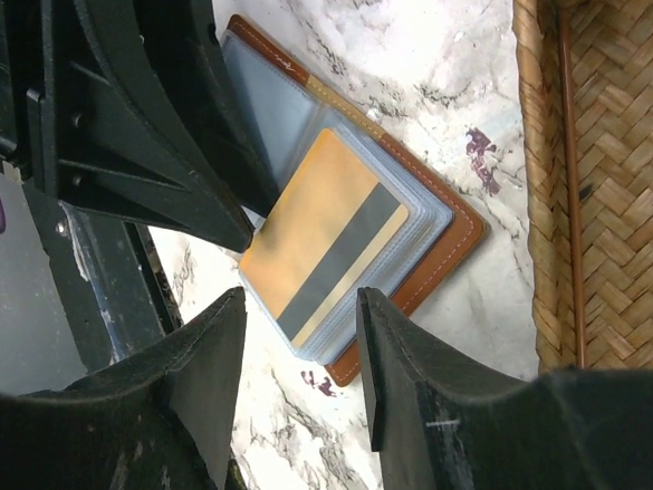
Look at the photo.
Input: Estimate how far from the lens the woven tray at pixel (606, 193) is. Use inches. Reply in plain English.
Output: It's about 5.5 inches away.
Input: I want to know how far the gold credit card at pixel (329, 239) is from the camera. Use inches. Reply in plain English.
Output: I'd estimate 7.2 inches.
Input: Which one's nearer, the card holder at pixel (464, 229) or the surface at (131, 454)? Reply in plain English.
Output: The surface at (131, 454) is closer to the camera.
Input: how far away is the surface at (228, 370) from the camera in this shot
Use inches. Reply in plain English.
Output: Estimated at 4.7 inches.
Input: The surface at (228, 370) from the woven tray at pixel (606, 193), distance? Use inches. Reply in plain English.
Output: Looks like 5.1 inches.
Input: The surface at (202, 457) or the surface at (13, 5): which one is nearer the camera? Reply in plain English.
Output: The surface at (202, 457) is nearer the lens.
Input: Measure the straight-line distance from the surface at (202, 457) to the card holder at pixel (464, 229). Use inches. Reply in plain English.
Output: approx 4.5 inches
